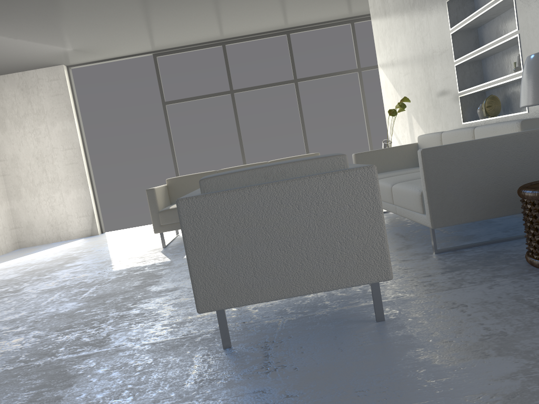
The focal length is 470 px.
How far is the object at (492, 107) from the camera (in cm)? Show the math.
Endpoints: (491, 94), (491, 117)
Real size ~ 17.1 cm
Apparent size = 117 - 94 = 23 px
Depth = focal length * real size / apparent size = 470 * 17.1 / 23 = 349.4 cm
